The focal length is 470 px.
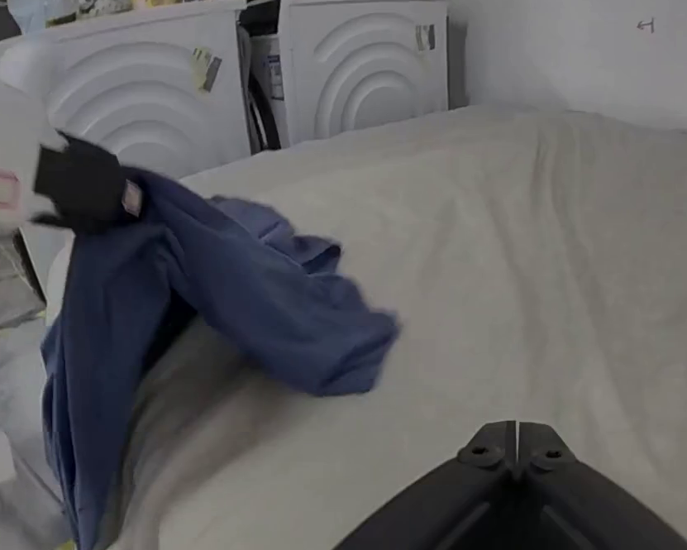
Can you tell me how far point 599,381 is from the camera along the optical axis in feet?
0.953

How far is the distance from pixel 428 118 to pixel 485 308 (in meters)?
0.810

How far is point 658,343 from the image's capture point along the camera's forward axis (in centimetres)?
30.3

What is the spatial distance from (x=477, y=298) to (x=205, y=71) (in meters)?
0.828

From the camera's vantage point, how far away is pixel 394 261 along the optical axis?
496mm

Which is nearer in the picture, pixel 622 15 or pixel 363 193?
pixel 363 193

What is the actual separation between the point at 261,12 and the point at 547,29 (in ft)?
2.552

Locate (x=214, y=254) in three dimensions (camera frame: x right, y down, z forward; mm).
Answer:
(-92, -13, 332)

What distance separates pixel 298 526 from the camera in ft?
0.846

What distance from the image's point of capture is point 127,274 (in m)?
0.312

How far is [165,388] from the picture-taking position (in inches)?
14.75

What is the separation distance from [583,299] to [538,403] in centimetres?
13.0

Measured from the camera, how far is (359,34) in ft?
3.657

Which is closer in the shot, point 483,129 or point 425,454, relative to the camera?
point 425,454

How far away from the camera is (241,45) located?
983 mm

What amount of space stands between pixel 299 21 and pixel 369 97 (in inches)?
11.42

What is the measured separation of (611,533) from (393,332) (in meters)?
0.327

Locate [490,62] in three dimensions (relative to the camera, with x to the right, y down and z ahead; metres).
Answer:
(0.432, -0.670, 1.323)

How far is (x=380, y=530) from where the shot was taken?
7.4cm

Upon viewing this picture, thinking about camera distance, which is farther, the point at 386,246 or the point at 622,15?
the point at 622,15

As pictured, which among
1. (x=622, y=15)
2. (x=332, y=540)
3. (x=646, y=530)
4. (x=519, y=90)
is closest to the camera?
(x=646, y=530)

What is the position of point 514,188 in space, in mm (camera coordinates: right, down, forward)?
(235, -121, 614)

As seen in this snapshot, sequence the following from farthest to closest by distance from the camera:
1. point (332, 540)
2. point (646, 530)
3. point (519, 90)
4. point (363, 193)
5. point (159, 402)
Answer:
1. point (519, 90)
2. point (363, 193)
3. point (159, 402)
4. point (332, 540)
5. point (646, 530)
